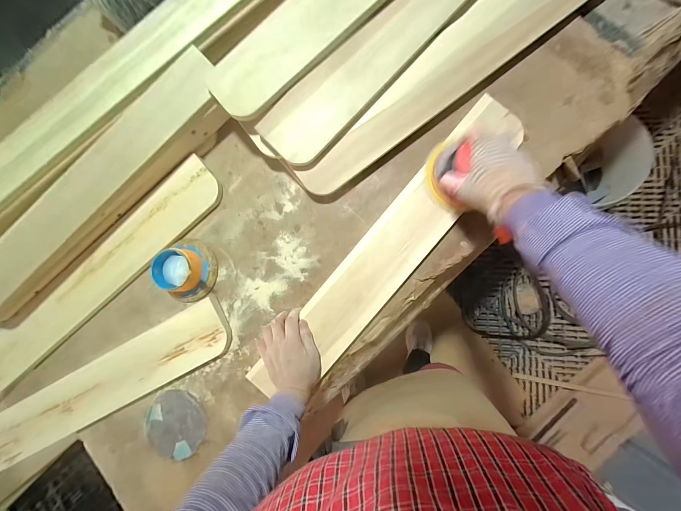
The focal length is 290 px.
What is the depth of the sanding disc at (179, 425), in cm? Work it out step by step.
Edge pixels: (174, 388), (174, 461)
Actual size ~ 12.8 cm
Size in pixels = 461 - 388 = 73 px
Distance = focal length * actual size / size in pixels = 290 * 12.8 / 73 = 50.8 cm
